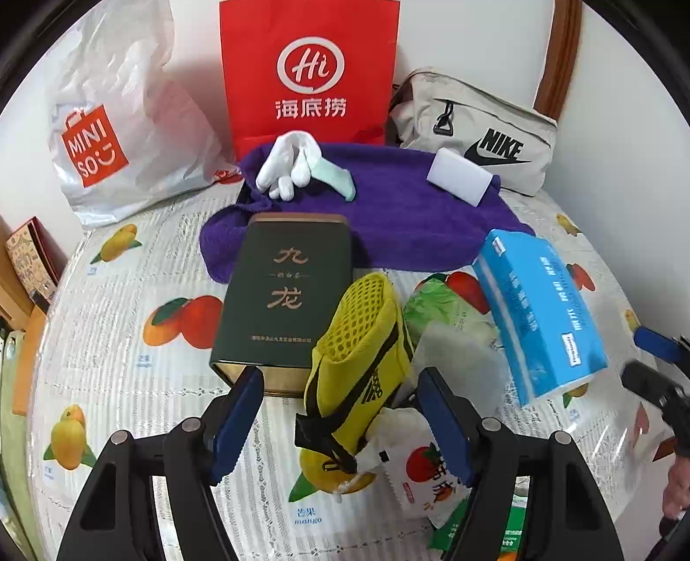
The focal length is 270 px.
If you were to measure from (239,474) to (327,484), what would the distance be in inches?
2.29

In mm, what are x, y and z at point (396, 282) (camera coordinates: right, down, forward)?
(47, 1, 242)

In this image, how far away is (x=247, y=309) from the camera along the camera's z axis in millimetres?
140

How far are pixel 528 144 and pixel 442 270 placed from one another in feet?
1.143

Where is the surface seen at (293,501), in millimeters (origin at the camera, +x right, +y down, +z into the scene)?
(-32, 135, 122)

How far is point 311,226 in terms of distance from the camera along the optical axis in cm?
18.7

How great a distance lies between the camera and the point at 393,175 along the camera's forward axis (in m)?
0.362

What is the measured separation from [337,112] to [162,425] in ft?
1.320

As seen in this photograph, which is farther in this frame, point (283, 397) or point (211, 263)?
point (211, 263)

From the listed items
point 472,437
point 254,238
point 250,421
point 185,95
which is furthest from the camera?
point 185,95

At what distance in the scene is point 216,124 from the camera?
32.0 centimetres

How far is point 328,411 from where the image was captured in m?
0.099

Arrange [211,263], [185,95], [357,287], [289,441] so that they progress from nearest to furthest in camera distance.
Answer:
1. [357,287]
2. [289,441]
3. [211,263]
4. [185,95]

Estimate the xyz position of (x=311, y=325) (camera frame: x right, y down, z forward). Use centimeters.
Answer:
(-1.7, 2.3, 13.7)

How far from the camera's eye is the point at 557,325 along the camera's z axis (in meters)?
0.157

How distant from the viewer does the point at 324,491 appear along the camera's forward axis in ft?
0.422

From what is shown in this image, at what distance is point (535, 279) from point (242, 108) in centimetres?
39.3

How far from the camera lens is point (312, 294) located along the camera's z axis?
15.0 cm

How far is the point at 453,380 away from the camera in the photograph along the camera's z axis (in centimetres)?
15.6

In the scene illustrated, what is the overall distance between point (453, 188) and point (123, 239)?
44.1 centimetres

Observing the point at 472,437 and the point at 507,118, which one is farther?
the point at 507,118

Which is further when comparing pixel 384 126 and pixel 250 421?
pixel 384 126

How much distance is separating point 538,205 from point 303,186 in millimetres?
436
